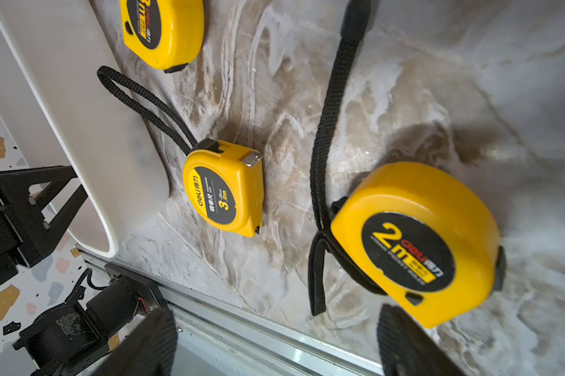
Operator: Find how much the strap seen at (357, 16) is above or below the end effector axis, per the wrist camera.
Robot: Around 8.0 centimeters up, I think.
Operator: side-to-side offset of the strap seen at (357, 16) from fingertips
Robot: It's 2.9 centimeters right.
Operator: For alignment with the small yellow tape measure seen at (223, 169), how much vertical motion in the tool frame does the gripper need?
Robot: Move 0.2 centimeters up.
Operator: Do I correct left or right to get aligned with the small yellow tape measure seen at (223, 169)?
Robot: Left for the small yellow tape measure seen at (223, 169).
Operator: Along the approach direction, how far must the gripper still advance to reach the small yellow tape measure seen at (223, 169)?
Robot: Around 8.8 centimeters to go.
